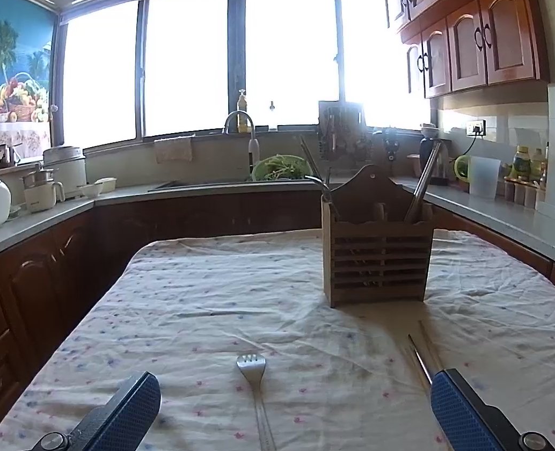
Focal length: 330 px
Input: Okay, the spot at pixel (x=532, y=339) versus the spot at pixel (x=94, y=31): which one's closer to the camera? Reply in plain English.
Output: The closer one is the spot at pixel (x=532, y=339).
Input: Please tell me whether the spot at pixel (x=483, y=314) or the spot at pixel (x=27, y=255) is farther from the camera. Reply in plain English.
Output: Looks like the spot at pixel (x=27, y=255).
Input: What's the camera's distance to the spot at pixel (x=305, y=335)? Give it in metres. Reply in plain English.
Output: That's 0.362 m.
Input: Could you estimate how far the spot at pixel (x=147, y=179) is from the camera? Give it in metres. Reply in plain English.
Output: 1.901 m, roughly.
